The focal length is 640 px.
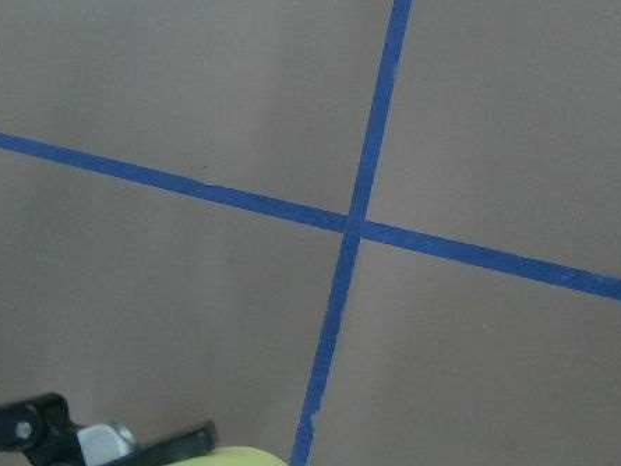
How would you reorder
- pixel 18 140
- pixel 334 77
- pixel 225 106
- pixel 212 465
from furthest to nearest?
1. pixel 18 140
2. pixel 225 106
3. pixel 334 77
4. pixel 212 465

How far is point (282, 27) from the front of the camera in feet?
1.20

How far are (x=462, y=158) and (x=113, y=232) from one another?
21.8cm

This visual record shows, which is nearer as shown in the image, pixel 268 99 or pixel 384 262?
pixel 384 262

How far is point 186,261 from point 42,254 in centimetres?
10.8

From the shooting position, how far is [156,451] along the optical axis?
222 millimetres

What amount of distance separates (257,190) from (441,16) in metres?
0.14

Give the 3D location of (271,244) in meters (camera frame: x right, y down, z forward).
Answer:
(-0.022, 0.007, 0.362)

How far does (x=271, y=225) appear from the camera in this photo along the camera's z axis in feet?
1.19

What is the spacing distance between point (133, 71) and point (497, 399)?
11.27 inches

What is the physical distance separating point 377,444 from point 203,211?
0.16 metres

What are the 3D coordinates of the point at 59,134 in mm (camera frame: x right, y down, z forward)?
(-162, -64, 425)

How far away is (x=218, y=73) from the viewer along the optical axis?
0.38 meters

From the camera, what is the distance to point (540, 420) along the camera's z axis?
302 mm

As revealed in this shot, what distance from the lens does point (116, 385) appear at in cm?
39.8

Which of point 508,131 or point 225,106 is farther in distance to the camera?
point 225,106

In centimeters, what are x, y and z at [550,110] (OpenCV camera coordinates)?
(11.7, -6.0, 30.6)

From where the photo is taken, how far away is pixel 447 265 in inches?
12.70

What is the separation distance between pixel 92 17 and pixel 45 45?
4.1cm

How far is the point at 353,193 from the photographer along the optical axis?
0.34 metres

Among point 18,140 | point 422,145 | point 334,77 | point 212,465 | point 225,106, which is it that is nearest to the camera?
point 212,465

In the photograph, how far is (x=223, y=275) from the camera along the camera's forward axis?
0.37 metres

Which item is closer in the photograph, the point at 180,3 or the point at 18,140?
the point at 180,3
